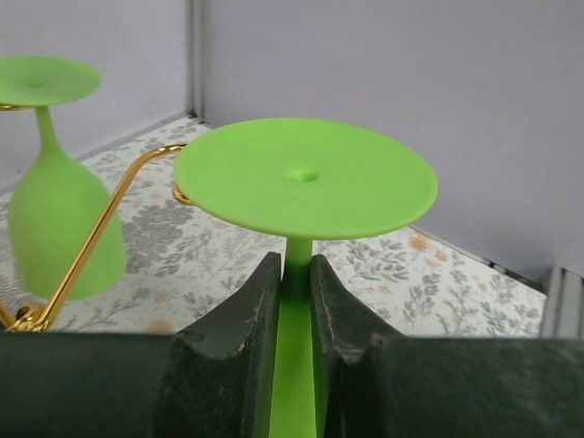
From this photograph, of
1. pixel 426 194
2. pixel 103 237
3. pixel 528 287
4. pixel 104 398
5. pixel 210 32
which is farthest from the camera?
pixel 210 32

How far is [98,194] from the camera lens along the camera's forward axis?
315 mm

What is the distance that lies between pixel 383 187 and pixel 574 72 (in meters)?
0.531

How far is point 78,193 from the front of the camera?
0.297 metres

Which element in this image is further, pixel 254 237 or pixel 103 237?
pixel 254 237

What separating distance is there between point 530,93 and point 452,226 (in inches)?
9.70

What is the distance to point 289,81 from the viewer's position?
2.379 feet

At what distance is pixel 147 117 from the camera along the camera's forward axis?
0.788 m

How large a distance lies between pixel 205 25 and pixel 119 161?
30.8cm

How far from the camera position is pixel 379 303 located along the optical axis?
520mm

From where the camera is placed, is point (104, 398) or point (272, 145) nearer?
point (104, 398)

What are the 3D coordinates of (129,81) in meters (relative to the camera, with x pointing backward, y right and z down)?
(-0.713, -0.286, -0.242)

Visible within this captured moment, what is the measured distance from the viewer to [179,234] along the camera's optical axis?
56.6cm

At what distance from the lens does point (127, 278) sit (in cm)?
49.7

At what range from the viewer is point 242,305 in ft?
0.316

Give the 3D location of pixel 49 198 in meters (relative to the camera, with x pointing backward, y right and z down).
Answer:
(-0.284, -0.169, -0.014)

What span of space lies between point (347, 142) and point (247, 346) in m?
0.084

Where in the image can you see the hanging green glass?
[60, 214]
